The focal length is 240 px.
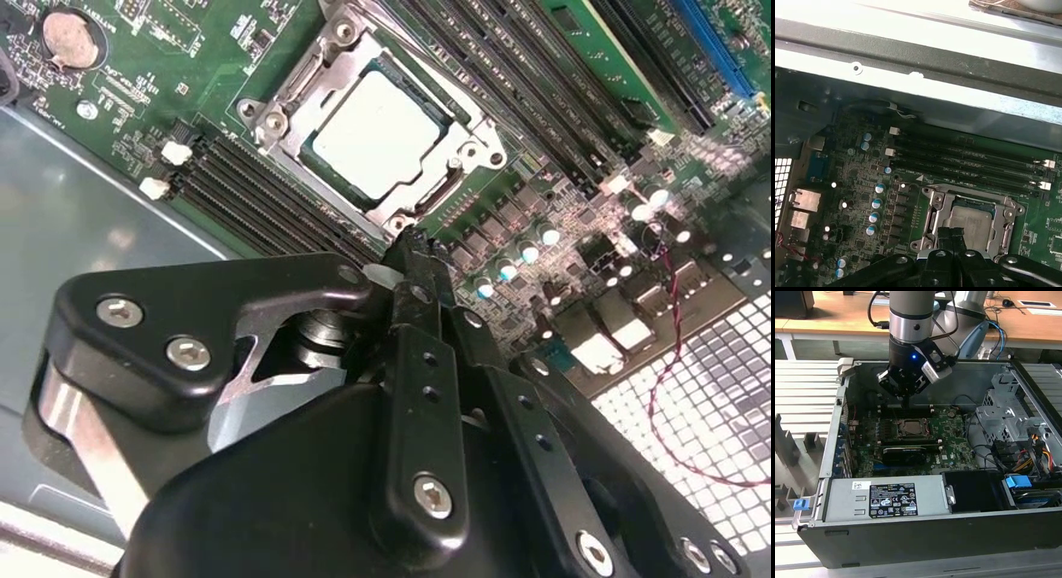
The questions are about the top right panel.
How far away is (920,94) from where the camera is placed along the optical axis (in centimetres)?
8.9

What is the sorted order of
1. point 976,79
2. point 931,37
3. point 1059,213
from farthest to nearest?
point 931,37 > point 1059,213 > point 976,79

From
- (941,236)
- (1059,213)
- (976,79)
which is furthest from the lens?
(1059,213)

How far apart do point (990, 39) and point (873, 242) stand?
9.82 inches

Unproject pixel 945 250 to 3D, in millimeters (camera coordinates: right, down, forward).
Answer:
(14, 54, 117)

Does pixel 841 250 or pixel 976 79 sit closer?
pixel 976 79

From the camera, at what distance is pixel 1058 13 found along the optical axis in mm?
248

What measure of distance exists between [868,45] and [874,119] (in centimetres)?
15.4

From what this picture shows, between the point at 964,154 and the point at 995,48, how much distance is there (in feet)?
0.419

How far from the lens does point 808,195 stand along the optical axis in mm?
213

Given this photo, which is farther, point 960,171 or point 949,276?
point 960,171

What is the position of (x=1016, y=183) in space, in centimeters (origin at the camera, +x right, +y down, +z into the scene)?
(9.6, 3.9, 22.5)

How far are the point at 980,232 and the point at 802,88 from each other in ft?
0.618

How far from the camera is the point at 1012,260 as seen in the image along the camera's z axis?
0.341ft

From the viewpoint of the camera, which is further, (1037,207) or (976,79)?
(1037,207)

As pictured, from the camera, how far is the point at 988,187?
228 millimetres

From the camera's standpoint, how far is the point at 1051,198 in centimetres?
22.4

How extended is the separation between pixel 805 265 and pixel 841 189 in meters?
0.079

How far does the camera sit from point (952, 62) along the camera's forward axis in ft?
0.285

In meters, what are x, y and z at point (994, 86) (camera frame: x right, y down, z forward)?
(0.028, -0.021, 0.086)

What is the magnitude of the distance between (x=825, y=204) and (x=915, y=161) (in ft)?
0.313

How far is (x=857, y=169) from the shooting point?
24.0cm

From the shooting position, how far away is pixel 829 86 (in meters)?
0.169
